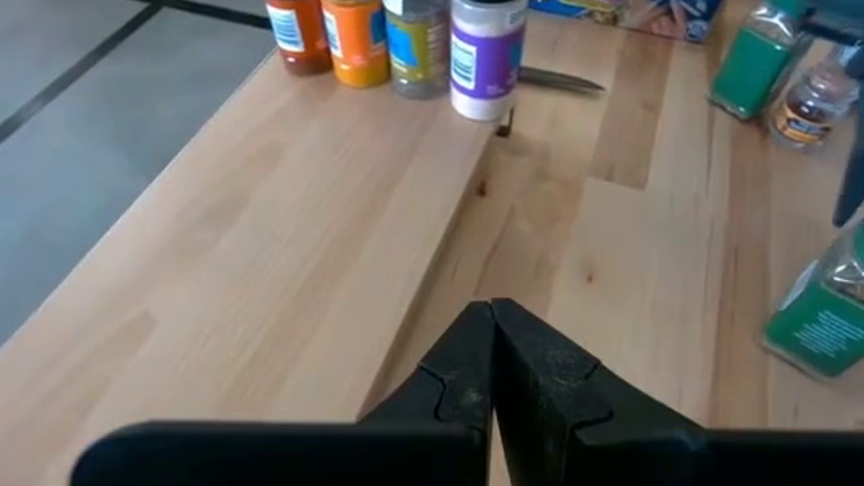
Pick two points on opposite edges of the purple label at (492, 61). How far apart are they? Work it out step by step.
True span ≈ 4.5 cm
Edges: (451, 61), (520, 61)
Apparent span = 520 − 451 = 69 px
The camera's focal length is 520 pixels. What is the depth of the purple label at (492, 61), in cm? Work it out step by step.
Depth = focal length × true span / apparent span = 520 × 4.5 / 69 = 33.9 cm
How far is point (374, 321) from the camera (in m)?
0.28
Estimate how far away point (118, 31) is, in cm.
189.8
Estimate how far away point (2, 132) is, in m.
1.60
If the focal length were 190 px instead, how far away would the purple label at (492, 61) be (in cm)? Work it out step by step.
Depth = focal length × true span / apparent span = 190 × 4.5 / 69 = 12.4 cm
